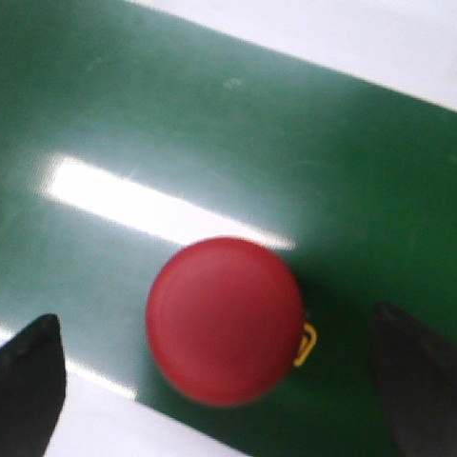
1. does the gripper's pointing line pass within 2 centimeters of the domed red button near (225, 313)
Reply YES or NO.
YES
